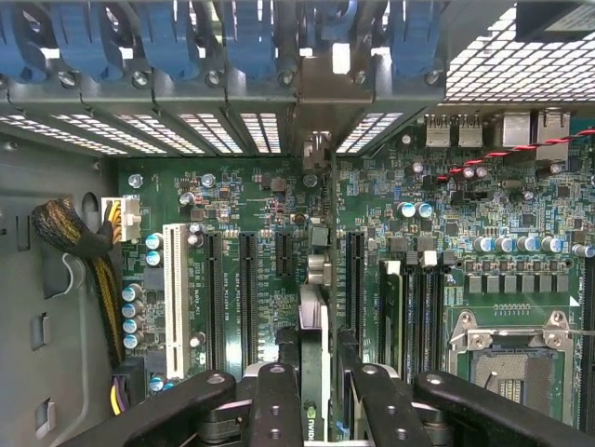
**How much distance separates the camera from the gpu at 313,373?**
About 5.2 inches.

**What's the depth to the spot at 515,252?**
About 8.5 inches.

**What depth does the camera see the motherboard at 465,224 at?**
About 8.4 inches.

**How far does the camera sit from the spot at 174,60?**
About 3.6 inches.

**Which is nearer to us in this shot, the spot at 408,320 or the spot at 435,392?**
The spot at 435,392.

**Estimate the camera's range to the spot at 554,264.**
About 8.5 inches.

